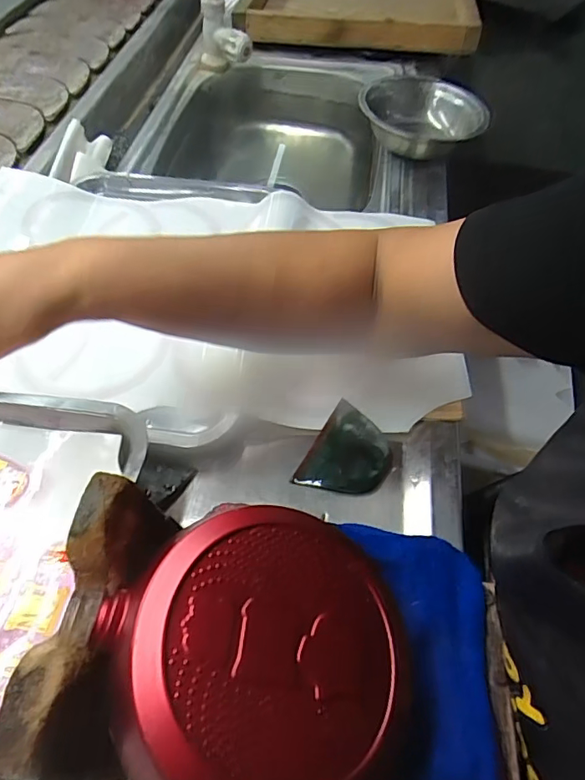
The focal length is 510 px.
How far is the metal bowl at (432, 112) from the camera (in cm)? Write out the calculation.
Edges: (361, 112), (490, 113)
Actual size ~ 17.5 cm
Size in the image = sqrt((490 - 361)**2 + (113 - 112)**2) = 129 px
Distance from the camera = focal length * actual size / size in the image = 510 * 17.5 / 129 = 69.2 cm
